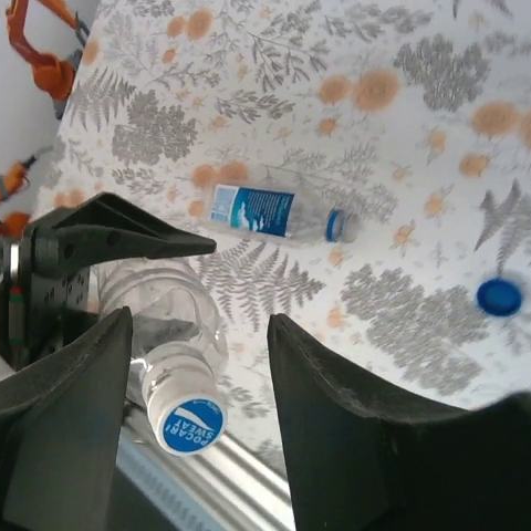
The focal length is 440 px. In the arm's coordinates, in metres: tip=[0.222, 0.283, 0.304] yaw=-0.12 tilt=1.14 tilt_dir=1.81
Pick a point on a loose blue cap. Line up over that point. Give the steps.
Loose blue cap: pixel (499, 295)
Spot straight below the gripper: (402, 326)
Error right in the picture ≈ 0.074 m
Error up in the picture ≈ 0.023 m
Picture right, in the arm's axes = (cos(yaw), sin(yaw)) = (cos(-0.12), sin(-0.12)) = (0.993, -0.120)
Picture up, in the arm's axes = (-sin(yaw), cos(yaw)) = (0.120, 0.993)
Move = error right × picture right + error up × picture up = 0.074 × (0.993, -0.120) + 0.023 × (0.120, 0.993) = (0.076, 0.014) m
New position = tip + move = (0.222, 0.283) + (0.076, 0.014) = (0.298, 0.297) m
Length of the move = √(0.076² + 0.014²) = 0.077 m
Lined up before the move (within 0.02 m)? 0.077 ≥ 0.02, so no
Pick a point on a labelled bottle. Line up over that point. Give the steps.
Labelled bottle: pixel (274, 210)
Spot straight below the gripper: (402, 326)
Error right in the picture ≈ -0.091 m
Error up in the picture ≈ 0.104 m
Picture right, in the arm's axes = (cos(yaw), sin(yaw)) = (cos(-0.12), sin(-0.12)) = (0.993, -0.120)
Picture up, in the arm's axes = (-sin(yaw), cos(yaw)) = (0.120, 0.993)
Move = error right × picture right + error up × picture up = -0.091 × (0.993, -0.120) + 0.104 × (0.120, 0.993) = (-0.078, 0.114) m
New position = tip + move = (0.222, 0.283) + (-0.078, 0.114) = (0.144, 0.397) m
Length of the move = √((-0.078)² + 0.114²) = 0.138 m
Lined up before the move (within 0.02 m)? 0.138 ≥ 0.02, so no
